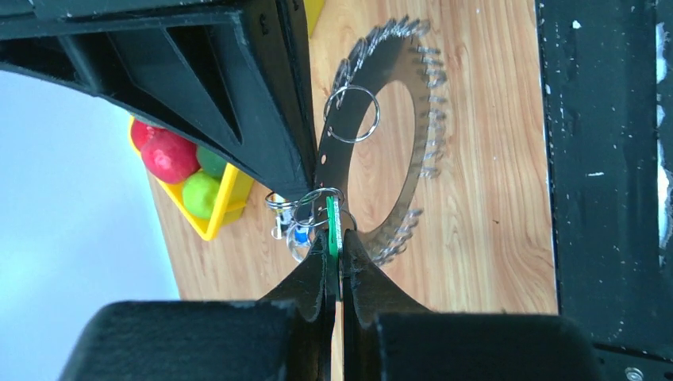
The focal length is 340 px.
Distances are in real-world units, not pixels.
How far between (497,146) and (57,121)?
71.8 cm

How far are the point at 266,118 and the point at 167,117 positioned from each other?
0.120 ft

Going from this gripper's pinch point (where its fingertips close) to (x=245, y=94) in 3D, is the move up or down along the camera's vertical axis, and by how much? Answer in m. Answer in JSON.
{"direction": "up", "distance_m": 0.050}

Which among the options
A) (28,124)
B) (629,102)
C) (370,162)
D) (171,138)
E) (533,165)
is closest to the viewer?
(629,102)

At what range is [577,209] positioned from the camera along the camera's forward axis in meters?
0.260

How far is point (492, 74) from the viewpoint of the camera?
0.275m

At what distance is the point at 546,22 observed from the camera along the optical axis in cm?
24.5

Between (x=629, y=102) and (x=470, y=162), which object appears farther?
(x=470, y=162)

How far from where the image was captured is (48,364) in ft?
1.933

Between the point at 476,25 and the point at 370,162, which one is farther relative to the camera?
the point at 370,162

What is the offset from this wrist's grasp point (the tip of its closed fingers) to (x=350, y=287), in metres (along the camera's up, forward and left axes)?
(-0.006, -0.064, -0.003)

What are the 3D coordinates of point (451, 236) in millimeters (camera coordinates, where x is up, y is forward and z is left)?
(-41, 329, -104)

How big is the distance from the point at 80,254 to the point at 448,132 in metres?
0.683

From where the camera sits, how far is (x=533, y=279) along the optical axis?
11.52 inches

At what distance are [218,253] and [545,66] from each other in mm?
541

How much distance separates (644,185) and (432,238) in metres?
0.168

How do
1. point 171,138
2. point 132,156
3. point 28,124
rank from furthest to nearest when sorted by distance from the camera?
1. point 132,156
2. point 28,124
3. point 171,138

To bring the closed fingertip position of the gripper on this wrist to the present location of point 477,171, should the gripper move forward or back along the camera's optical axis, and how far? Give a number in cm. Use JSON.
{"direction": "forward", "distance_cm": 15.0}

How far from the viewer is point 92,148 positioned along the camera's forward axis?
0.644 metres

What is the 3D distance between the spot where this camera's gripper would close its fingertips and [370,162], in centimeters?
22.3

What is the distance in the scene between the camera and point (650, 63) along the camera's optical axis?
0.708 feet

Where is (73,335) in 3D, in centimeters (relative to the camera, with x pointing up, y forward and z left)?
(-25.7, 61.6, 48.9)

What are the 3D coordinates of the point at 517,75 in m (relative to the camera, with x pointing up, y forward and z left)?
(0.092, 0.264, -0.136)

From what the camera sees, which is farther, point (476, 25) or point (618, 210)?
point (476, 25)

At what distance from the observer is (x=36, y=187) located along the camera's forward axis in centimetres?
58.1

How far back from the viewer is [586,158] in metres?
0.249

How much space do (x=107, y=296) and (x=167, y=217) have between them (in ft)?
0.615
